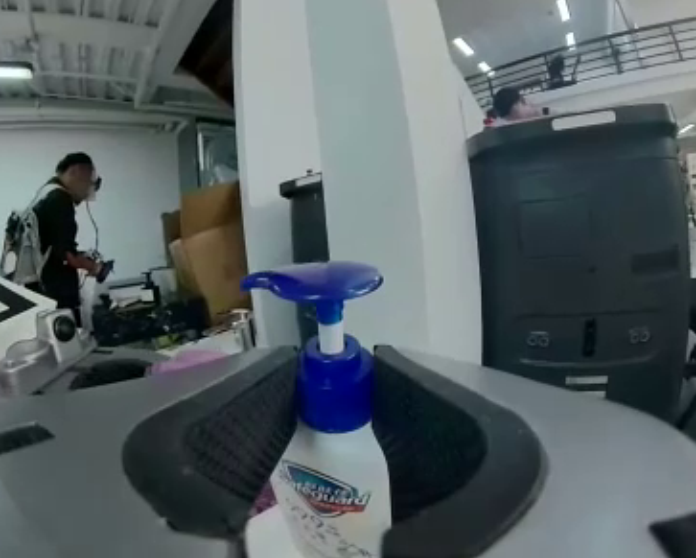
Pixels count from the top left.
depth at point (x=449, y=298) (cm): 50.3
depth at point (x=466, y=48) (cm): 413.9
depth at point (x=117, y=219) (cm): 284.8
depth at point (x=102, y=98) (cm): 238.2
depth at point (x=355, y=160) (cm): 46.8
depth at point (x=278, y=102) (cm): 119.9
